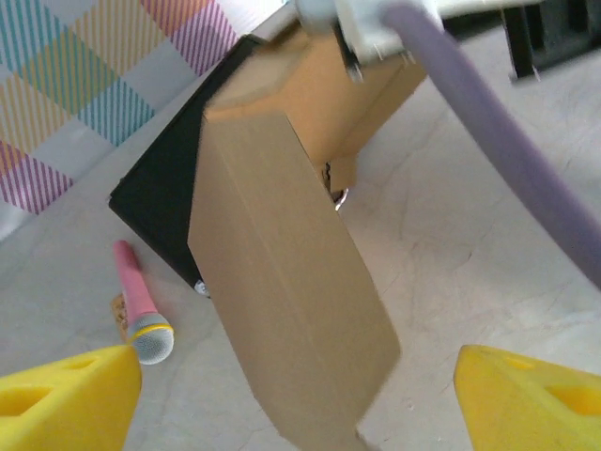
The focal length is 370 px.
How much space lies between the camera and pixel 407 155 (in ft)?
1.42

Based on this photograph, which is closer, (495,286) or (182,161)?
(495,286)

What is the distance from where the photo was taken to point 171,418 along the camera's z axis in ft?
1.36

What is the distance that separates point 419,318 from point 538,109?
10.50 inches

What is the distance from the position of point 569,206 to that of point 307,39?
0.12 m

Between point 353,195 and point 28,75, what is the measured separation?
0.43m

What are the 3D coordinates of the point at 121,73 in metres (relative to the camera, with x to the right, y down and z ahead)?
(-0.247, -0.217, 0.519)

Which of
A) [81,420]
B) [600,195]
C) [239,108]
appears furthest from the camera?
[600,195]

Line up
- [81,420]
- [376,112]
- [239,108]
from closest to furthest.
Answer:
[81,420], [239,108], [376,112]

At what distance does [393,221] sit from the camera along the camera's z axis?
0.41m

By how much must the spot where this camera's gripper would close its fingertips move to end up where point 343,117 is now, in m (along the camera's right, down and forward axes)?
(0.037, -0.120, 0.194)

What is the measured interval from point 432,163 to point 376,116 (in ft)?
0.40

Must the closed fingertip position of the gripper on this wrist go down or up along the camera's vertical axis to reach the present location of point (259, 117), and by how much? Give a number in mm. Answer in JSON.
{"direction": "up", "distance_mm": 79}

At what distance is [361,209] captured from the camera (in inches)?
16.90

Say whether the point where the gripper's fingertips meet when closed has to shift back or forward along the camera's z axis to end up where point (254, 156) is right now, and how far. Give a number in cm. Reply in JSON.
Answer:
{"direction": "forward", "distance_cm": 5.0}

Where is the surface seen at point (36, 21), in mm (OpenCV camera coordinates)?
(-300, -238, 423)

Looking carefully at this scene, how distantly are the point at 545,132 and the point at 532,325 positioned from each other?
0.21 m

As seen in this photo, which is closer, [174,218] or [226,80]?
[174,218]

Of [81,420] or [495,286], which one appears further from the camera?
[495,286]

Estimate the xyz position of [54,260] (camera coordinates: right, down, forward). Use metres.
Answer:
(-0.361, 0.051, 0.549)

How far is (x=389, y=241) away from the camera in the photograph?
1.337 feet

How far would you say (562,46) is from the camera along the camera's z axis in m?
0.13

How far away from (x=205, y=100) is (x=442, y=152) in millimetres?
299

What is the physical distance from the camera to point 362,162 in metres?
0.45

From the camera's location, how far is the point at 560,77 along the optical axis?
408mm

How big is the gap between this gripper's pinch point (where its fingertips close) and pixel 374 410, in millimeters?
311

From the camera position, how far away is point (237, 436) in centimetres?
38.8
